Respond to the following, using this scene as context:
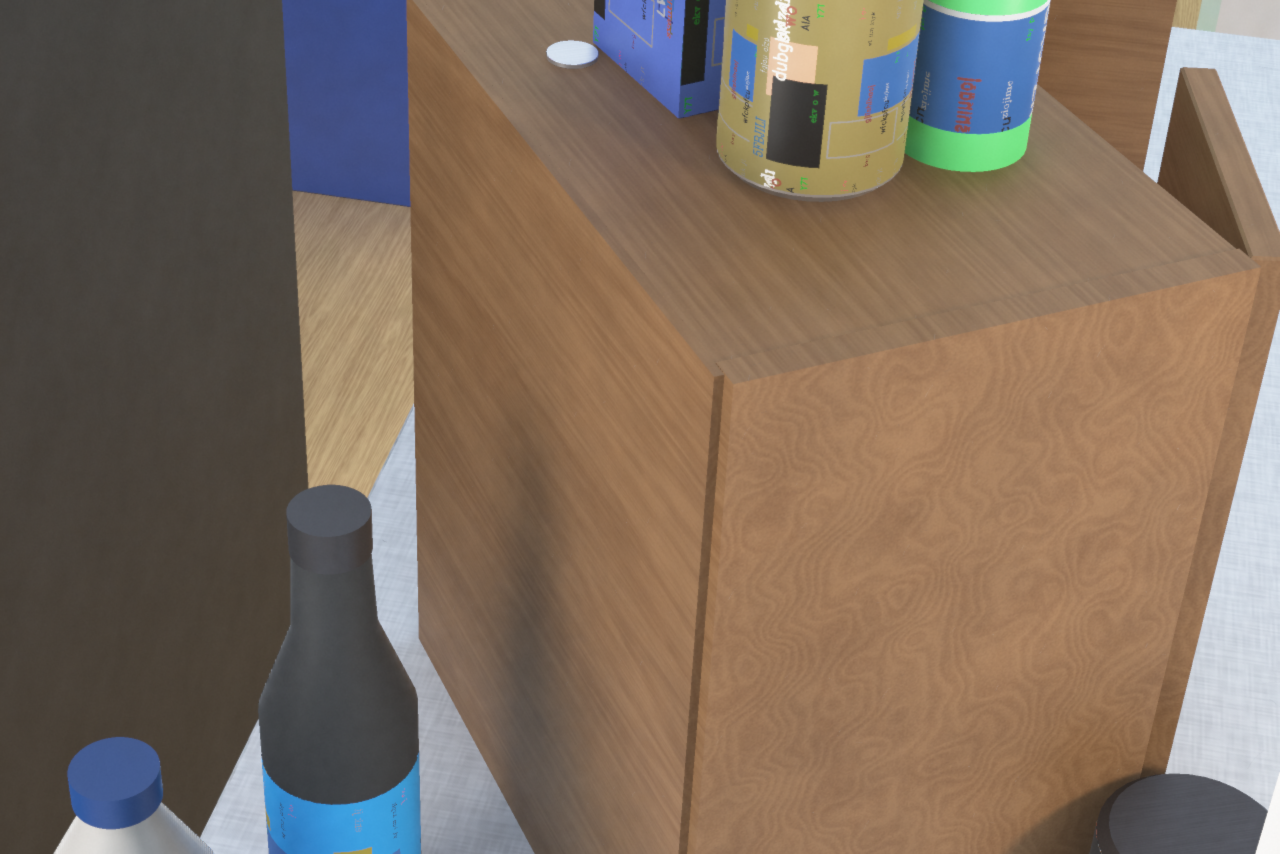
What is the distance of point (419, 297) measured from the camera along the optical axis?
3.197 ft

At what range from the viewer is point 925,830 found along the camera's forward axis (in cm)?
85.8

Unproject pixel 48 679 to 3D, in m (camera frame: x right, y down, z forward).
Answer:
(-0.405, 0.173, 1.558)

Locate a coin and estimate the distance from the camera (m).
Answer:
(572, 54), 0.859 m

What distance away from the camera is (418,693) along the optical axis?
1069 mm

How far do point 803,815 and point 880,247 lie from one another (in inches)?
8.30

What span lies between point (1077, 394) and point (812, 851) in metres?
0.20

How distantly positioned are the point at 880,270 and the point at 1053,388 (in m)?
0.07

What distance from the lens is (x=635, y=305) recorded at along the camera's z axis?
741 mm

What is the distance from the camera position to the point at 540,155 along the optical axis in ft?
2.62

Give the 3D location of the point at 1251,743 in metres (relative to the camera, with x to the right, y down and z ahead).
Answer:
(0.286, 0.148, 1.065)

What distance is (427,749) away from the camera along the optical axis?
103.9 cm

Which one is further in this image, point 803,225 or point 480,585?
point 480,585

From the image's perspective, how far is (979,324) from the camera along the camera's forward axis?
72.2 centimetres

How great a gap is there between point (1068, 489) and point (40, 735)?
0.98m

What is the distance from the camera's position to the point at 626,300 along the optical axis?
0.75 metres

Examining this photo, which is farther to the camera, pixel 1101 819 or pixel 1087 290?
pixel 1101 819
